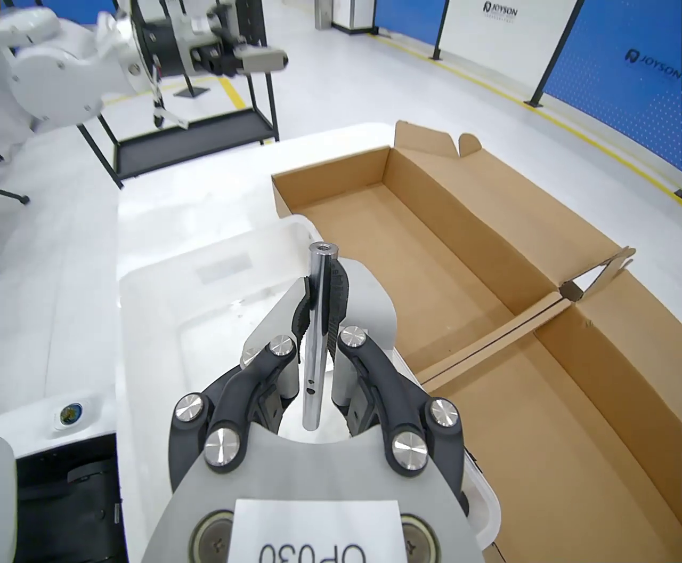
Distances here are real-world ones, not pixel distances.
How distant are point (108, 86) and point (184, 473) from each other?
367 mm

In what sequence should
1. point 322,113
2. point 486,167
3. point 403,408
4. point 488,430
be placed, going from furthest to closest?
point 322,113 > point 486,167 > point 488,430 > point 403,408

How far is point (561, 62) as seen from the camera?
2054 mm

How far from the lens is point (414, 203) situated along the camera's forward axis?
17.10 inches

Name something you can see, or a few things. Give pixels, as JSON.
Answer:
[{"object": "polished steel pin", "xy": [316, 347]}]

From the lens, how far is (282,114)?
6.947ft

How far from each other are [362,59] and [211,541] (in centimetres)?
390.5

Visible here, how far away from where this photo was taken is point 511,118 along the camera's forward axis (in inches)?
84.18

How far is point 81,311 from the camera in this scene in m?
1.06

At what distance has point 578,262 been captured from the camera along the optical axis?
31.6cm

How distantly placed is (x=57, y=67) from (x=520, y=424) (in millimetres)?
585

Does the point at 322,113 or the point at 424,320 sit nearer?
the point at 424,320

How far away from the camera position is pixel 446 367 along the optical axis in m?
0.22

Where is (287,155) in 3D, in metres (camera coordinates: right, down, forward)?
(-0.083, -0.249, 0.523)

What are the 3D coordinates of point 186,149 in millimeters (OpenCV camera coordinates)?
(-655, -590, 1168)

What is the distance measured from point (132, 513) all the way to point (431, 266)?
42.3cm

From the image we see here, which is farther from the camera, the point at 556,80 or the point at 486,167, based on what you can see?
the point at 556,80

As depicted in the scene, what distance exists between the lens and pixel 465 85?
251.7 cm
